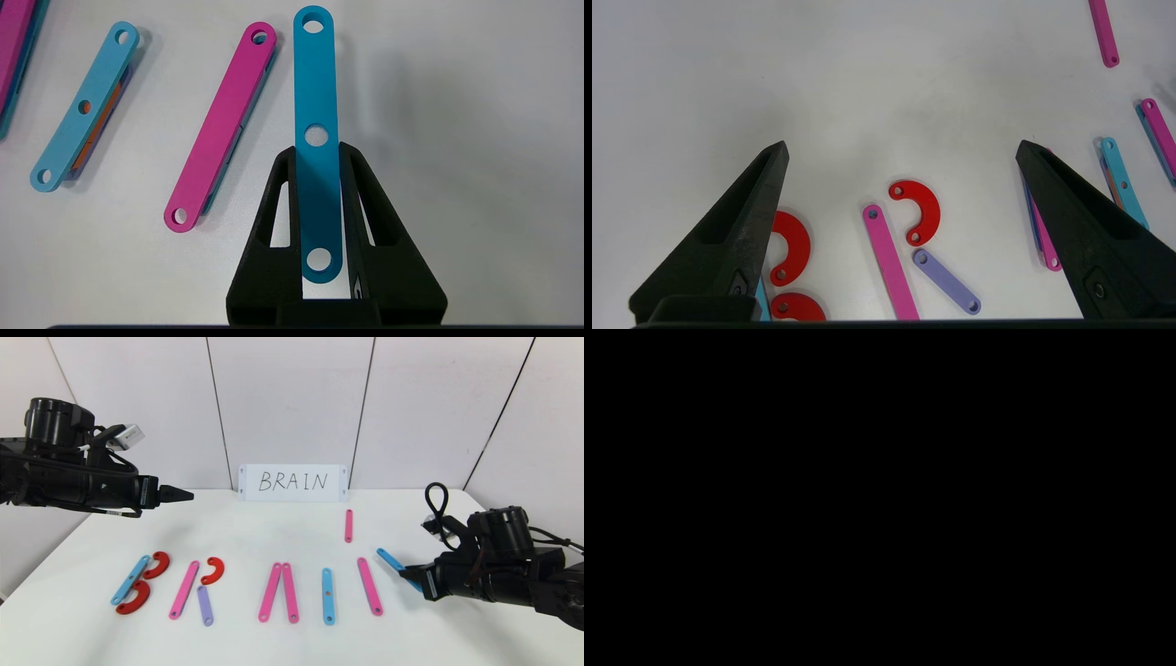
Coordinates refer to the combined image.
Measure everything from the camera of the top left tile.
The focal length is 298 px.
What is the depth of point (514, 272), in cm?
15.0
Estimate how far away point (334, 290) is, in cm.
16.2
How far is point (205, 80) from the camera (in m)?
0.186
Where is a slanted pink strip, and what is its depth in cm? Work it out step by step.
Location: (223, 123)
Edge pixels: (174, 231), (267, 23)
Size in pixels = √((267 − 174)² + (231 − 23)²) = 228 px
Actual size ≈ 12.9 cm
Distance = focal length × actual size / size in pixels = 298 × 12.9 / 228 = 16.9 cm
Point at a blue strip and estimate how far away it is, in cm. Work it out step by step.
Location: (315, 92)
Edge pixels: (295, 145), (339, 143)
Size in pixels = √((339 − 295)² + (145 − 143)²) = 44 px
Actual size ≈ 1.9 cm
Distance = focal length × actual size / size in pixels = 298 × 1.9 / 44 = 12.9 cm
